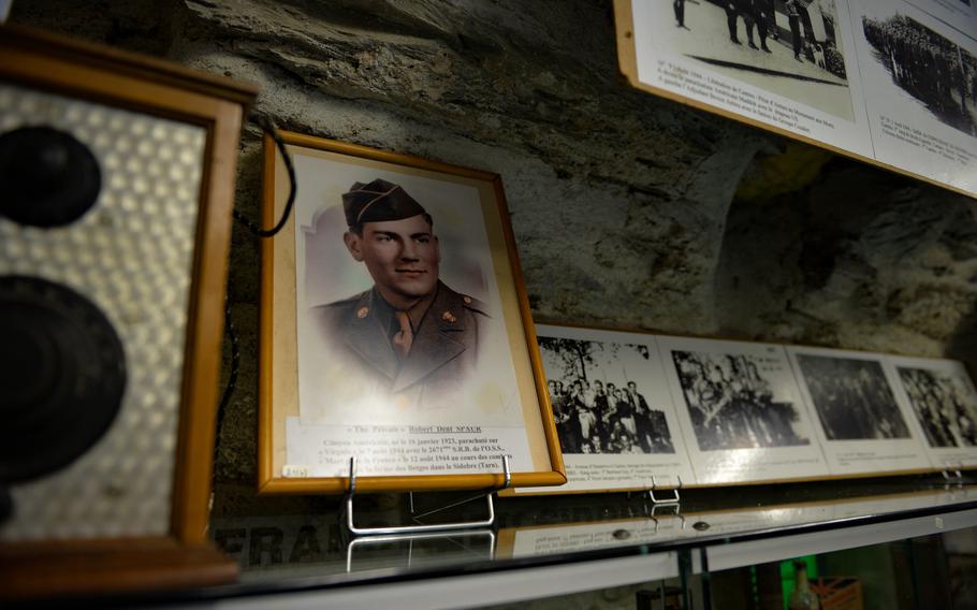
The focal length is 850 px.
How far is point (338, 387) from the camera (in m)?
0.667
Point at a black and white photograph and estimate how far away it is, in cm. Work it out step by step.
Location: (602, 397)
Edge pixels: (542, 335), (654, 452)
Apparent size = sqrt((654 - 542)^2 + (452 - 335)^2) = 162 px
Actual size ≈ 16.7 cm
Distance = focal length * actual size / apparent size = 850 * 16.7 / 162 = 87.6 cm
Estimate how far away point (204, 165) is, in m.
0.519
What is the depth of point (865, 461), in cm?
103.6
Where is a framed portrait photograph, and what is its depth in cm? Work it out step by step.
Location: (394, 329)
Edge pixels: (339, 142), (442, 487)
Apparent size = sqrt((442 - 339)^2 + (487 - 142)^2) = 360 px
Actual size ≈ 30.3 cm
Distance = focal length * actual size / apparent size = 850 * 30.3 / 360 = 71.5 cm
